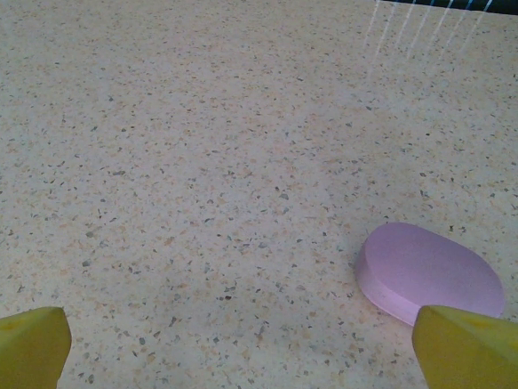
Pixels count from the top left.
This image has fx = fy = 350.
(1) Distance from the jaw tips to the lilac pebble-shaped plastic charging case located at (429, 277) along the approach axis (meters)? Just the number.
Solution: 0.051
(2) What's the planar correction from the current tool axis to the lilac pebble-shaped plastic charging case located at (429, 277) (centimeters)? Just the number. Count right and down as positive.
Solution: 8.3, 2.6
